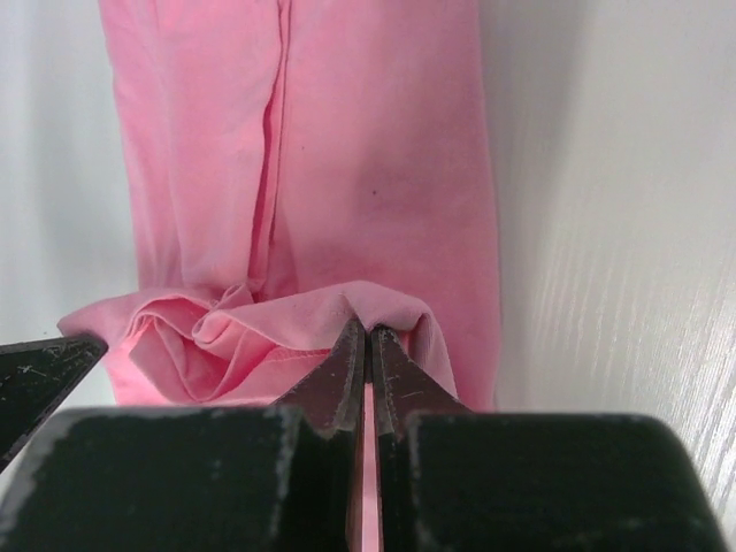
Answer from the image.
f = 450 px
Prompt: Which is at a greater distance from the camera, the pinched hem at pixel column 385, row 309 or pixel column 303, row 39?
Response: pixel column 303, row 39

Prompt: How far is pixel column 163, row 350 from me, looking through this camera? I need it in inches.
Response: ~8.8 inches

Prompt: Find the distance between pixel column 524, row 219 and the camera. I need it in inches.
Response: ~7.0 inches

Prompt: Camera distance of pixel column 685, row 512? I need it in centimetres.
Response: ~3.0 centimetres

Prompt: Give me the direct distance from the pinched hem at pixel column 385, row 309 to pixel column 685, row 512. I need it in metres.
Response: ~0.121 metres

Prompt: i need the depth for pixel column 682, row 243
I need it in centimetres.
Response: ~15.3 centimetres

